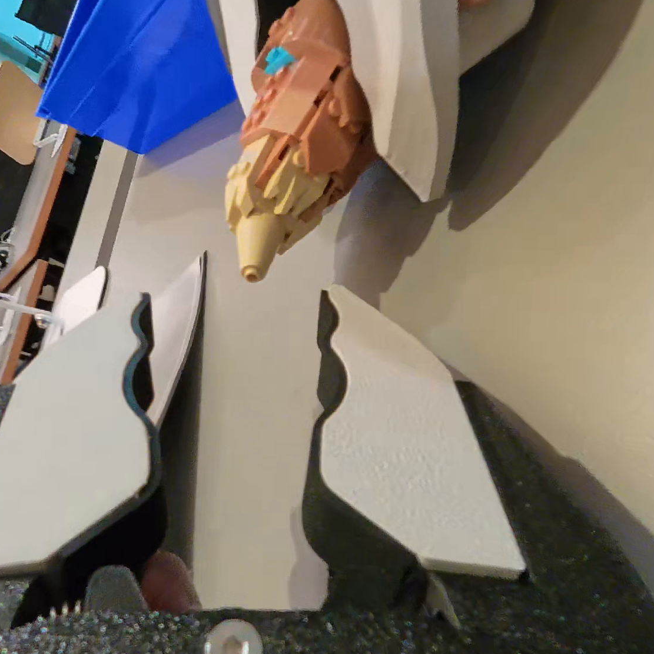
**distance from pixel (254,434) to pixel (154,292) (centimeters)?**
17.2

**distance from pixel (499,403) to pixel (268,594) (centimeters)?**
10.3

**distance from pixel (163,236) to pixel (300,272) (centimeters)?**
18.2

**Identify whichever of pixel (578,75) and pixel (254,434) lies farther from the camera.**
pixel (254,434)

